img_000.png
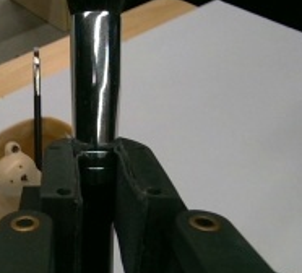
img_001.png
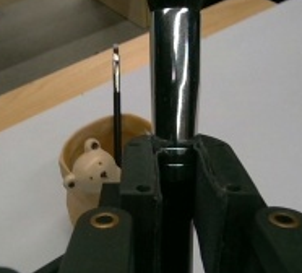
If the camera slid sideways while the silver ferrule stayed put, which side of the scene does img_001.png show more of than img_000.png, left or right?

left

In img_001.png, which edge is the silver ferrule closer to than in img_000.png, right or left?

right

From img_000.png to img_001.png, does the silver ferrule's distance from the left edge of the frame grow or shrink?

grow

